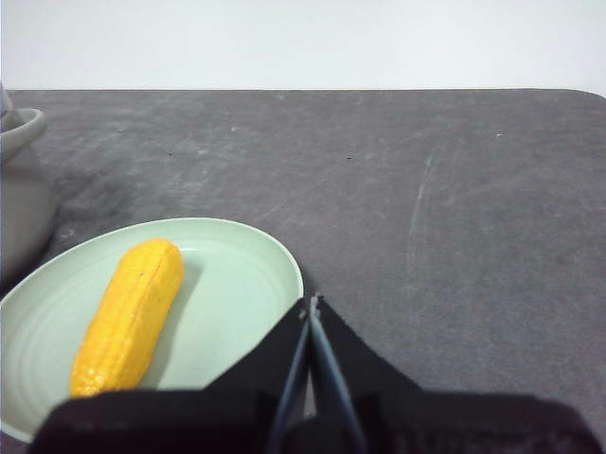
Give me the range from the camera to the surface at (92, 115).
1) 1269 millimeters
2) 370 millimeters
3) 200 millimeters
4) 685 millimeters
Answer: 4
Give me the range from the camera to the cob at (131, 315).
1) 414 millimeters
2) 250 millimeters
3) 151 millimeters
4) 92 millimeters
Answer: 2
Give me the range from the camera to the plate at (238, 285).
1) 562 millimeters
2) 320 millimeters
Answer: 2
